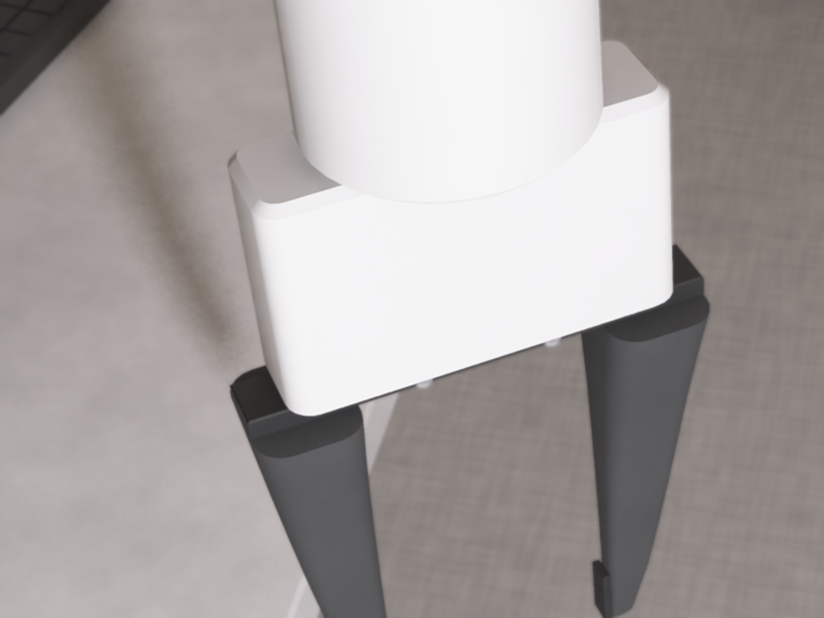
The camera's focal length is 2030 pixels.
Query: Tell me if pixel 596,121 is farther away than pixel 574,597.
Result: No
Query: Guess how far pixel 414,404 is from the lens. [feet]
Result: 5.7 ft
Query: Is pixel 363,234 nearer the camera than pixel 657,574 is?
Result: Yes
